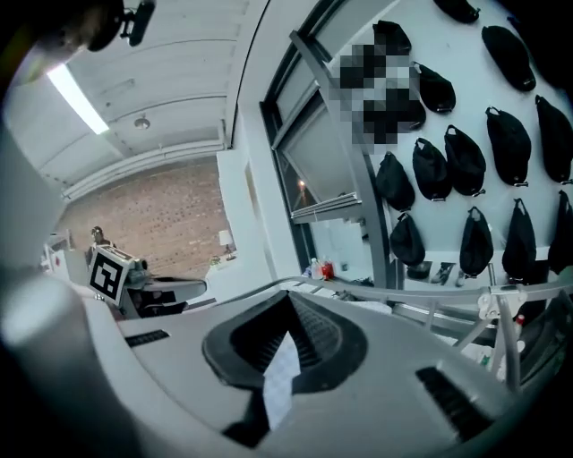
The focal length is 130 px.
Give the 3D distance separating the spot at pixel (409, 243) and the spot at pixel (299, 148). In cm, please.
About 118.0 centimeters.

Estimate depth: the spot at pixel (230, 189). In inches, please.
About 47.7 inches.

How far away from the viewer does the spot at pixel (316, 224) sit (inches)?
About 55.4 inches.

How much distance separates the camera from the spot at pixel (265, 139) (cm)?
About 136.2 centimeters.

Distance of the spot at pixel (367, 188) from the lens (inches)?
About 22.0 inches.

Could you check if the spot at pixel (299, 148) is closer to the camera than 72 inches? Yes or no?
Yes.

